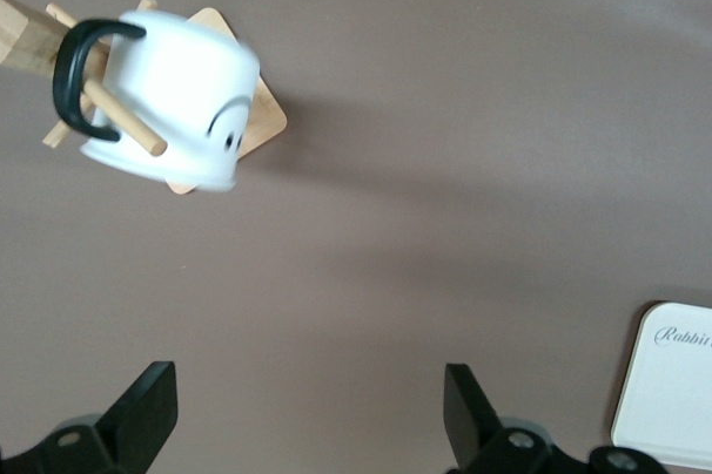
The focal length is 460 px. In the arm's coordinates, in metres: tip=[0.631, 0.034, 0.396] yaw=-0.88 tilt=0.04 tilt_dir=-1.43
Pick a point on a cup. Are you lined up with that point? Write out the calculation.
Cup: pixel (178, 73)
Spot straight below the gripper: (322, 232)
Gap right in the image ≈ -0.071 m
Gap up in the image ≈ 0.132 m
Image right, in the arm's axes = (cos(yaw), sin(yaw)) = (cos(-0.88), sin(-0.88)) = (0.637, -0.771)
Image up, in the arm's axes = (-sin(yaw), cos(yaw)) = (0.771, 0.637)
Move = gap right · image right + gap up · image up = -0.071 · (0.637, -0.771) + 0.132 · (0.771, 0.637) = (0.057, 0.139) m
Goal = tip + move = (0.631, 0.034) + (0.057, 0.139) = (0.688, 0.173) m
Length of the move = √(0.057² + 0.139²) = 0.150 m
Lined up (within 0.02 m)? 0.150 ≥ 0.02, so no
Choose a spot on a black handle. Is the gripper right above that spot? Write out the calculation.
Black handle: pixel (79, 40)
Spot straight below the gripper: (322, 232)
Gap right in the image ≈ -0.109 m
Gap up in the image ≈ 0.142 m
Image right, in the arm's axes = (cos(yaw), sin(yaw)) = (cos(-0.88), sin(-0.88)) = (0.637, -0.771)
Image up, in the arm's axes = (-sin(yaw), cos(yaw)) = (0.771, 0.637)
Move = gap right · image right + gap up · image up = -0.109 · (0.637, -0.771) + 0.142 · (0.771, 0.637) = (0.040, 0.174) m
Goal = tip + move = (0.631, 0.034) + (0.040, 0.174) = (0.671, 0.208) m
Length of the move = √(0.040² + 0.174²) = 0.179 m
Lined up (within 0.02 m)? 0.179 ≥ 0.02, so no
